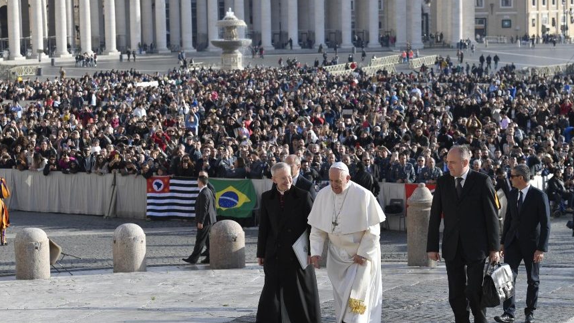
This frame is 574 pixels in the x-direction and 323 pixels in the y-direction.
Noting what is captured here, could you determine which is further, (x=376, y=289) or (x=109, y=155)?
(x=109, y=155)

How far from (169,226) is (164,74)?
135 ft

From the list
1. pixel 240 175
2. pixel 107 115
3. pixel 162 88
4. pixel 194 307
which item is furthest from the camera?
pixel 162 88

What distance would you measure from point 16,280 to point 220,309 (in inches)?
184

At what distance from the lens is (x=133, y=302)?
13544 mm

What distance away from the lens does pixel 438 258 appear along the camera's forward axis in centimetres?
996

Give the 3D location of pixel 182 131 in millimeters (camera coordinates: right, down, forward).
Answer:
(-2911, -825, 30753)

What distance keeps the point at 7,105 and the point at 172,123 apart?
8903 millimetres

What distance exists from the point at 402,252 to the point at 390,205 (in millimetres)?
2983

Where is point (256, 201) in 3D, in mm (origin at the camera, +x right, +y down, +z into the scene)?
(-638, 857, 23498)

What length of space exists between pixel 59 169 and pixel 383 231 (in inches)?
329

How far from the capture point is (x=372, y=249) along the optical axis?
10.1 m

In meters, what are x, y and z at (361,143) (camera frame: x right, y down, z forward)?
(1.89, -0.47, 28.20)

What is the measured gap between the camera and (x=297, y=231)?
10702 mm

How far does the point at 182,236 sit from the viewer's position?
22248 millimetres

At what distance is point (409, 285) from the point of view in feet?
47.2

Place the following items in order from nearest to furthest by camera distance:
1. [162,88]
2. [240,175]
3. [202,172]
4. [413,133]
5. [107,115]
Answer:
[202,172]
[240,175]
[413,133]
[107,115]
[162,88]

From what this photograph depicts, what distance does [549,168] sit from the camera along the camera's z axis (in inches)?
941

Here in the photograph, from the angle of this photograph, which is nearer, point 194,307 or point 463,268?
point 463,268

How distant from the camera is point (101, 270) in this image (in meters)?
17.8

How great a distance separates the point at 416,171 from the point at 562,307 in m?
10.8

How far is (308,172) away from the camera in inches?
888

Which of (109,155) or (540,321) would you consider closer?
(540,321)
